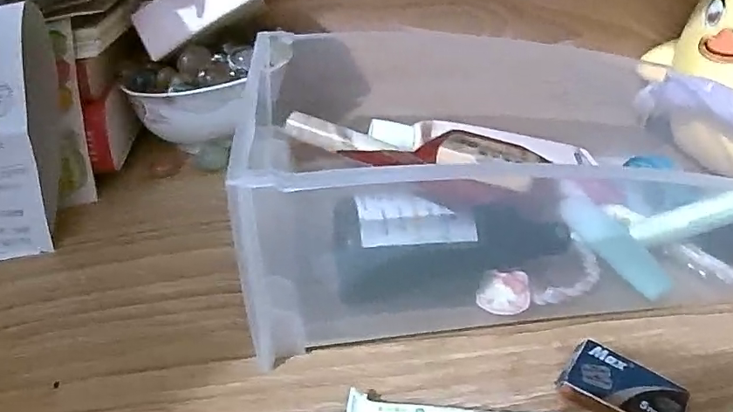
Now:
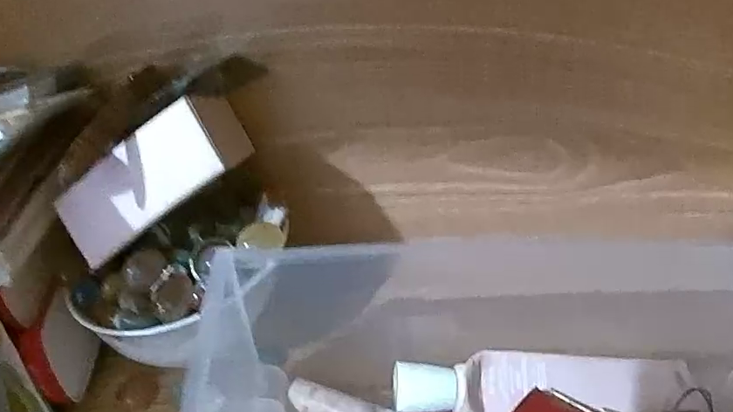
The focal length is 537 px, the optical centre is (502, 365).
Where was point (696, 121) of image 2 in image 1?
out of view
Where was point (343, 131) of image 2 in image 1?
[329, 0]
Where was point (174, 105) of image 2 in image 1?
out of view
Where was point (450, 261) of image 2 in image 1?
[413, 43]
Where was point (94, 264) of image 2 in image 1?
[155, 57]
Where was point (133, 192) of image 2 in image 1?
[195, 7]
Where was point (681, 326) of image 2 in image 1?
[579, 118]
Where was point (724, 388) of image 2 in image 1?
hidden
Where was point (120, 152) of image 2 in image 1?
out of view
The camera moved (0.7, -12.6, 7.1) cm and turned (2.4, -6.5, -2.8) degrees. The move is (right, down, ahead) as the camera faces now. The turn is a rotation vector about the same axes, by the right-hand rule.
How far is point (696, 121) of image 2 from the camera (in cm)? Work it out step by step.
Same point in image 1: out of view, so can't triangulate
Estimated depth ≈ 27.8 cm
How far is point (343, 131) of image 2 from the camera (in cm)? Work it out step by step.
Same point in image 1: (329, 0)
Lens distortion: too large to triangulate
Estimated depth ≈ 24.1 cm
